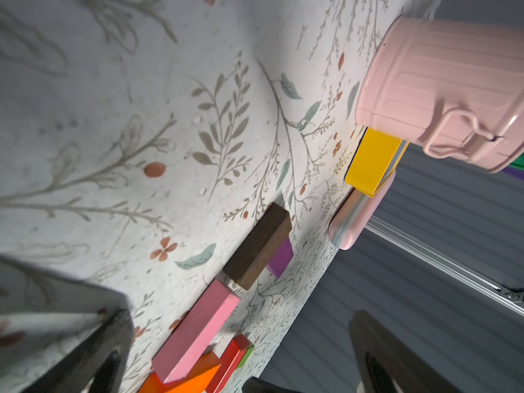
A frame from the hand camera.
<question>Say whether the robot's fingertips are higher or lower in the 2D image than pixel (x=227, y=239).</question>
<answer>In the 2D image, the robot's fingertips appear lower than pixel (x=227, y=239).</answer>
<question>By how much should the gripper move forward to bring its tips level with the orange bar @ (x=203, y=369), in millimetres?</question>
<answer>That'd be 41 millimetres.</answer>
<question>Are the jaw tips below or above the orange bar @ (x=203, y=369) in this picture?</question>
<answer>The jaw tips appear above the orange bar @ (x=203, y=369) in the picture.</answer>
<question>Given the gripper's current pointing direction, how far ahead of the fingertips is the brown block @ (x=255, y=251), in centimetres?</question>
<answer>5.7 centimetres or so.</answer>
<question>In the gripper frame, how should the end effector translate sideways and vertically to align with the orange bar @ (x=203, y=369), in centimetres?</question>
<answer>Move 3.3 centimetres left and 11.5 centimetres down.</answer>
